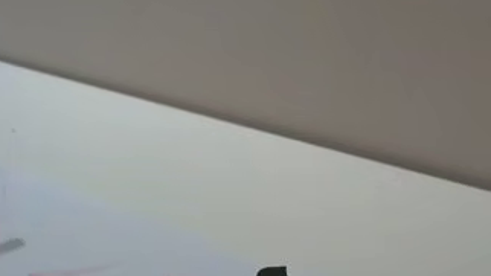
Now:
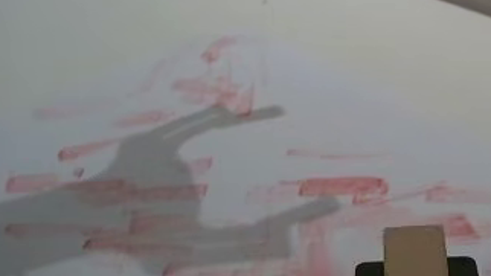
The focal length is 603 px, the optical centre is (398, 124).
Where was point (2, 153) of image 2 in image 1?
out of view
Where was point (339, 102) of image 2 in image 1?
[79, 223]
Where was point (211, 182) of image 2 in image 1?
out of view
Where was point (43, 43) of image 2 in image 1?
out of view
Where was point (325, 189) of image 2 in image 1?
out of view
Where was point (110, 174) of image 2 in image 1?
out of view
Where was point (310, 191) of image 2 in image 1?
out of view
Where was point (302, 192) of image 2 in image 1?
out of view
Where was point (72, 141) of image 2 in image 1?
out of view
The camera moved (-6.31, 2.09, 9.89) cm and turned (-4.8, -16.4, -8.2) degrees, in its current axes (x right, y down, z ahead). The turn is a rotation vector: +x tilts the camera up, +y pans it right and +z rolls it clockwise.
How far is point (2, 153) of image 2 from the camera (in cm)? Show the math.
In image 1: out of view, so can't triangulate
Estimated depth ~ 31.5 cm
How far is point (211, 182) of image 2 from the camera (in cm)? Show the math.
In image 1: out of view, so can't triangulate
Estimated depth ~ 29.7 cm
